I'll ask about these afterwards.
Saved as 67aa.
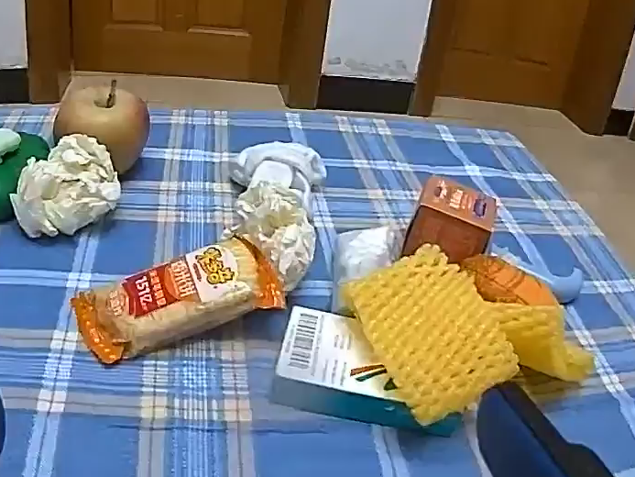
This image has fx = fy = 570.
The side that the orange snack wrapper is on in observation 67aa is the left.
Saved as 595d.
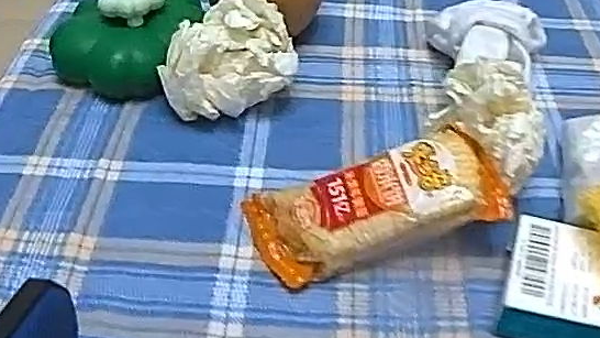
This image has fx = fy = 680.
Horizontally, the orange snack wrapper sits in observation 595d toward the right.
